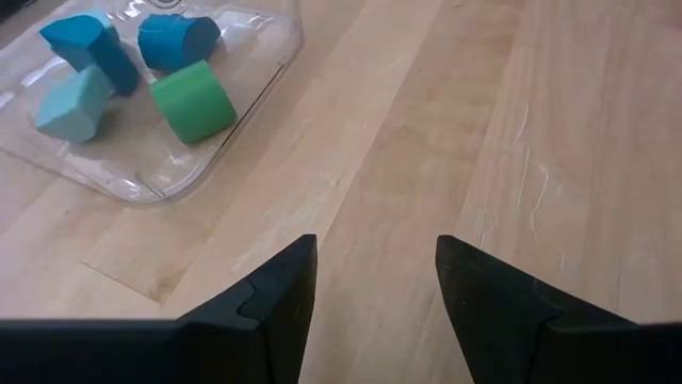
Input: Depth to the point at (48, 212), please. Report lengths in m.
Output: 0.160 m.
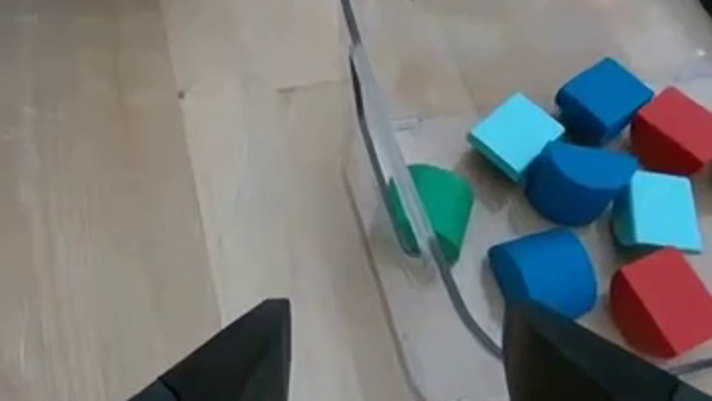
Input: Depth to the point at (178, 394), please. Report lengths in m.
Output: 0.070 m.
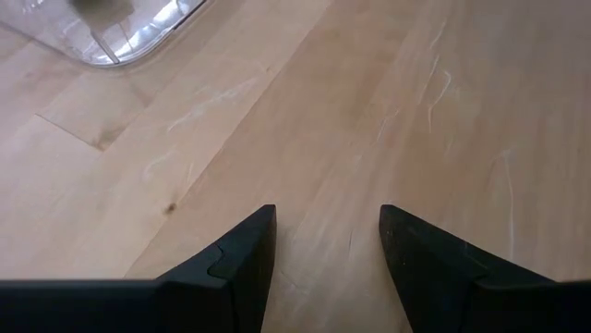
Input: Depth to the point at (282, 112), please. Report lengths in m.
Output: 0.137 m.
